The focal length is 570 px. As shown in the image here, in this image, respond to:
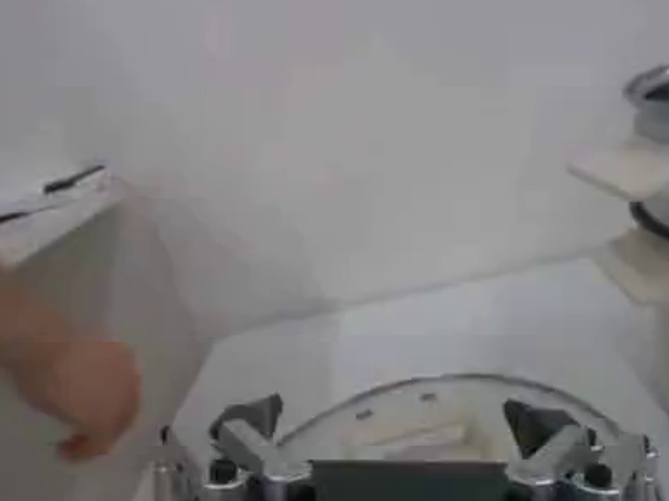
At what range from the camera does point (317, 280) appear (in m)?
0.698

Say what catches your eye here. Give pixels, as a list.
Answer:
- cover (405, 417)

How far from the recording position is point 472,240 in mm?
658

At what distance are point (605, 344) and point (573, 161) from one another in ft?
0.734

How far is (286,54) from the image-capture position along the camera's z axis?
0.605 metres

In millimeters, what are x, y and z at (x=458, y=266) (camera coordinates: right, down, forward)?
(149, 20, 671)

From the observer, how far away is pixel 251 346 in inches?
26.46

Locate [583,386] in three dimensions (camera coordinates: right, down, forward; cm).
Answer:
(19.6, 10.7, 43.4)

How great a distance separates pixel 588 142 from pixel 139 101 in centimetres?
49.0

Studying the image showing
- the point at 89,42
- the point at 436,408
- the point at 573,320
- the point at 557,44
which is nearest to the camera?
the point at 436,408

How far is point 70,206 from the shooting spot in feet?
1.893

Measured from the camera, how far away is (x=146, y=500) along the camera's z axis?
0.456m

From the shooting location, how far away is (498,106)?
60.0 cm

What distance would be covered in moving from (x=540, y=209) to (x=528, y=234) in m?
0.031

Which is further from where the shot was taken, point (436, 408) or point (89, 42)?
point (89, 42)

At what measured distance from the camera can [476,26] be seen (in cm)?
57.4

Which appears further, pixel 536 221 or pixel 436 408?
pixel 536 221

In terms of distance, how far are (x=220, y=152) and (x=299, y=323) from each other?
22.1 centimetres
